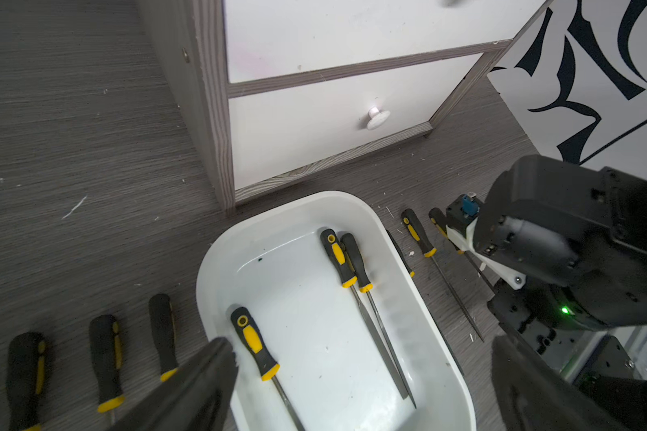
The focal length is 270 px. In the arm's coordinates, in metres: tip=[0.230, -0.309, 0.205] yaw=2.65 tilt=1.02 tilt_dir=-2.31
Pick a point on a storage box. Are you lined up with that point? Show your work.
Storage box: at (205, 285)
Going straight down, the gripper lands at: (284, 357)
Offset right in the picture ≈ -0.068 m
Offset up in the picture ≈ 0.043 m
Picture right, in the arm's axes = (cos(yaw), sin(yaw)) = (cos(2.65), sin(2.65)) = (-0.882, 0.472)
Picture up, in the arm's axes = (-sin(yaw), cos(yaw)) = (-0.472, -0.882)
Move = offset right * picture right + offset up * picture up = -0.068 * (-0.882, 0.472) + 0.043 * (-0.472, -0.882) = (0.040, -0.070) m
Target = tip + move = (0.230, -0.309) + (0.040, -0.070) = (0.270, -0.379) m
Distance to move = sqrt(0.040^2 + (-0.070)^2) = 0.081 m
Lined up (within 0.02 m)? 0.081 >= 0.02, so no
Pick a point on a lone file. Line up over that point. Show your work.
Lone file: at (254, 344)
Going straight down, the gripper lands at: (284, 357)
Offset right in the picture ≈ -0.028 m
Offset up in the picture ≈ 0.009 m
Picture right, in the arm's axes = (cos(yaw), sin(yaw)) = (cos(2.65), sin(2.65)) = (-0.882, 0.472)
Picture up, in the arm's axes = (-sin(yaw), cos(yaw)) = (-0.472, -0.882)
Move = offset right * picture right + offset up * picture up = -0.028 * (-0.882, 0.472) + 0.009 * (-0.472, -0.882) = (0.020, -0.021) m
Target = tip + move = (0.230, -0.309) + (0.020, -0.021) = (0.250, -0.330) m
Distance to move = sqrt(0.020^2 + (-0.021)^2) = 0.029 m
Already lined up (within 0.02 m)? 0.029 >= 0.02, so no
